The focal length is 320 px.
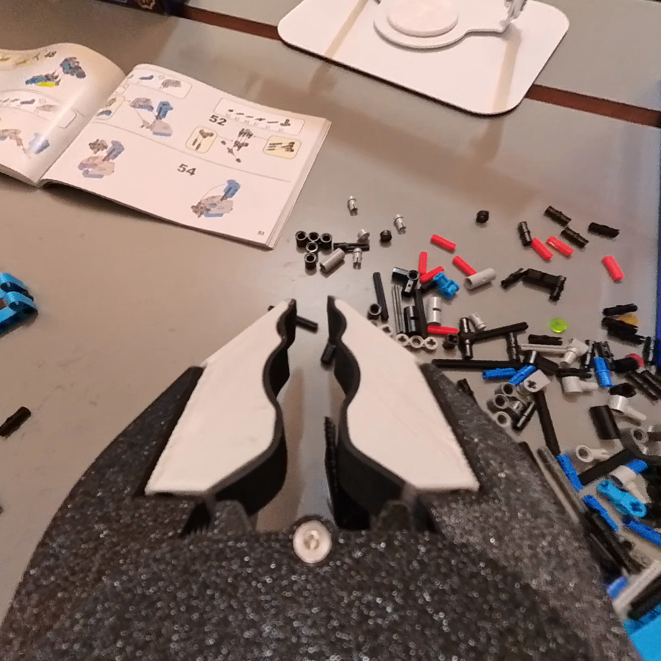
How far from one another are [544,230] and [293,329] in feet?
0.614

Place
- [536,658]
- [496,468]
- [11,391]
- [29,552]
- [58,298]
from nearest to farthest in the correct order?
1. [536,658]
2. [496,468]
3. [29,552]
4. [11,391]
5. [58,298]

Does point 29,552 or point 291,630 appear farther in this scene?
point 29,552

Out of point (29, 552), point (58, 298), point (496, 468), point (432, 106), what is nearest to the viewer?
point (496, 468)

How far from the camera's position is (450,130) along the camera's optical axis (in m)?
0.255

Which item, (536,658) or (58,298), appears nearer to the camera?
(536,658)

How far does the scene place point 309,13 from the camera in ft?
1.013

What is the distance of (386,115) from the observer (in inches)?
10.28

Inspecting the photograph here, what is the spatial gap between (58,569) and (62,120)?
12.41 inches

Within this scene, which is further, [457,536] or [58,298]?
[58,298]

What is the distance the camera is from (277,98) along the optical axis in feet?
0.879

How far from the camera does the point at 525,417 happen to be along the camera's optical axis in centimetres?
16.6

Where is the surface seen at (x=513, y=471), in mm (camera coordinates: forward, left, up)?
(67, -37, -29)

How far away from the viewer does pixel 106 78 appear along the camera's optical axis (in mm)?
260

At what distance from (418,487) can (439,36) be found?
36.6cm

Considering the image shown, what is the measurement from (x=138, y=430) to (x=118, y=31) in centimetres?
41.5

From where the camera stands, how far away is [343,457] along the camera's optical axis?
0.074 meters

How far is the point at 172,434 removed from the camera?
0.072m

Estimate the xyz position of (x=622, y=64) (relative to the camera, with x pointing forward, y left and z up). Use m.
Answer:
(0.285, -0.241, 0.220)

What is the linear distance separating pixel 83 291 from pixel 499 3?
0.432 m

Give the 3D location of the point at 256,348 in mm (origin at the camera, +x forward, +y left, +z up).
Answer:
(100, 24, -6)

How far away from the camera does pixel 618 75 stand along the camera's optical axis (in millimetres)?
280

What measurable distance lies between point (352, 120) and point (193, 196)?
139mm
